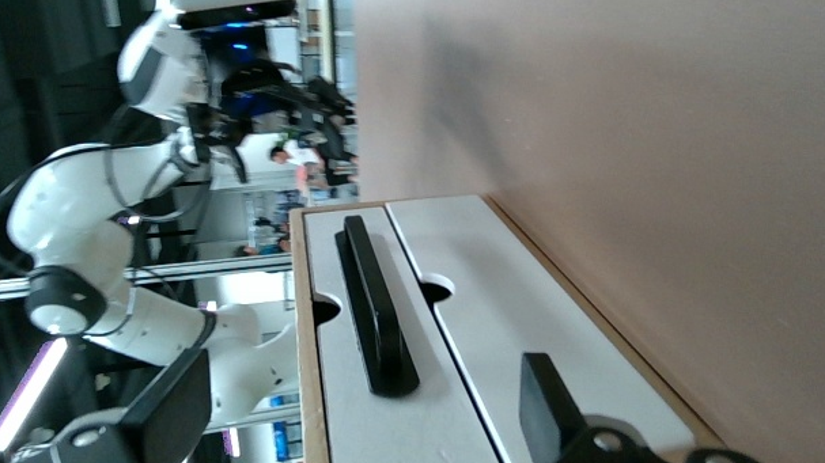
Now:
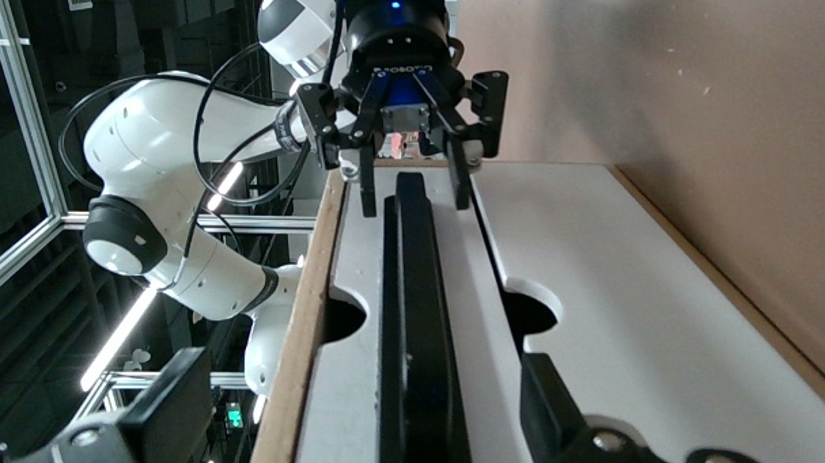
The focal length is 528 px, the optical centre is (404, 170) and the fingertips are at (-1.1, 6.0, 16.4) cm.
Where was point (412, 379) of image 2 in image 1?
[381, 322]
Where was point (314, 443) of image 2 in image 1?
[330, 370]
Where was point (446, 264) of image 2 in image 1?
[383, 270]
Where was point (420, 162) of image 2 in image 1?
[348, 204]
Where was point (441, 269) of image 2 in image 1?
[380, 274]
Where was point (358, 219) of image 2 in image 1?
[319, 250]
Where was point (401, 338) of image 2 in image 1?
[370, 306]
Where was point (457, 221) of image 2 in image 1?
[385, 243]
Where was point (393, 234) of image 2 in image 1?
[348, 254]
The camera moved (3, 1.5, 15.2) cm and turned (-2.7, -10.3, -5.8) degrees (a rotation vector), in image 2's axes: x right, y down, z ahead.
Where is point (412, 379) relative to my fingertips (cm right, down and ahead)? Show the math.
Match in image 1: (381, 322)
Lens distortion: small
Corrected for the turn = (381, 322) rotated by (2.7, 10.3, 5.8) degrees = (462, 298)
Disparity in y = 298 - 379 = -81 px
Pixels from centre = 298 - 170 = 128 px
Depth = (focal length · move down - pixels from centre · move ahead) / disparity = (528 · 1.5 - 128 · 15.2) / (-81) = (792 - 1945.6) / (-81) = -1153.6 / (-81) = 14.2 cm
Right of the camera = (x - centre x) · depth / focal length = (412 - 404) · 14.2 / 528 = 0.2 cm
Down from the camera = (y - centre y) · depth / focal length = (379 - 170) · 14.2 / 528 = 5.6 cm
From the fingertips = (right, down, depth) - fingertips = (0.2, 5.6, 14.2) - (-1.1, 6.0, 16.4) = (1.3, -0.4, -2.2) cm
Between the fingers? yes
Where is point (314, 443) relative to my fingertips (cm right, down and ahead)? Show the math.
Match in image 1: (330, 370)
Lens distortion: small
Corrected for the turn = (330, 370) rotated by (2.7, 10.3, 5.8) degrees = (408, 336)
Disparity in y = 336 - 443 = -107 px
Pixels from centre = 336 - 170 = 166 px
Depth = (focal length · move down - pixels from centre · move ahead) / disparity = (528 · 1.5 - 166 · 15.2) / (-107) = (792 - 2523.2) / (-107) = -1731.2 / (-107) = 16.2 cm
Right of the camera = (x - centre x) · depth / focal length = (314 - 404) · 16.2 / 528 = -2.8 cm
Down from the camera = (y - centre y) · depth / focal length = (443 - 170) · 16.2 / 528 = 8.4 cm
From the fingertips = (right, down, depth) - fingertips = (-2.8, 8.4, 16.2) - (-1.1, 6.0, 16.4) = (-1.7, 2.4, -0.2) cm
Between the fingers? no
